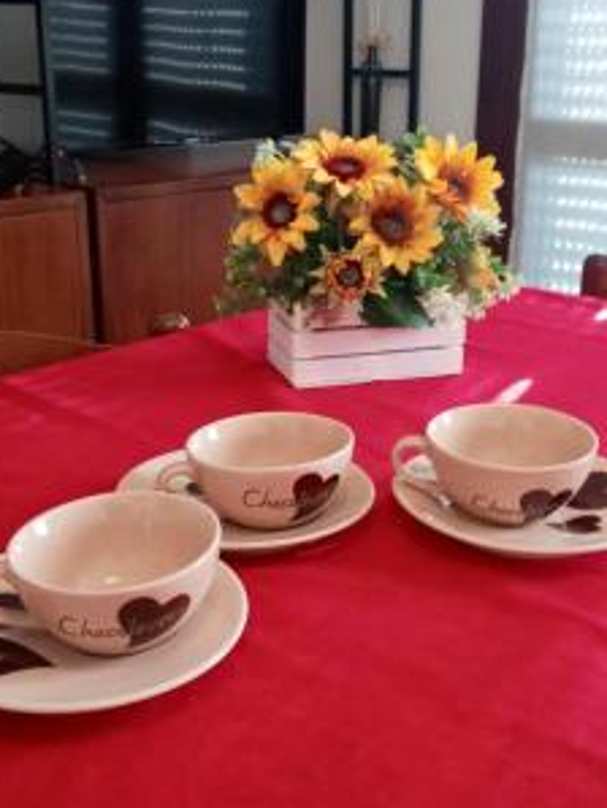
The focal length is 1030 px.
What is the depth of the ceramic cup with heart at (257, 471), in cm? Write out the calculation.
Edges: (180, 471), (347, 470)
Actual size ≈ 12.7 cm
Apparent size = √((347 − 180)² + (471 − 470)²) = 167 px
Depth = focal length × actual size / apparent size = 1030 × 12.7 / 167 = 78.3 cm
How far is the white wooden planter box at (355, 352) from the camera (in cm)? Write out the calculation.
Edges: (266, 346), (464, 346)
Actual size ≈ 22.2 cm
Apparent size = 464 − 266 = 198 px
Depth = focal length × actual size / apparent size = 1030 × 22.2 / 198 = 115.5 cm
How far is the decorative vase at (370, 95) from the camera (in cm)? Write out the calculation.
Edges: (371, 42), (371, 135)
Actual size ≈ 32.5 cm
Apparent size = 135 − 42 = 93 px
Depth = focal length × actual size / apparent size = 1030 × 32.5 / 93 = 359.9 cm
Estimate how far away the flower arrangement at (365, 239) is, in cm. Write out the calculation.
Edges: (230, 230), (503, 230)
Actual size ≈ 28.9 cm
Apparent size = 503 − 230 = 273 px
Depth = focal length × actual size / apparent size = 1030 × 28.9 / 273 = 109.0 cm
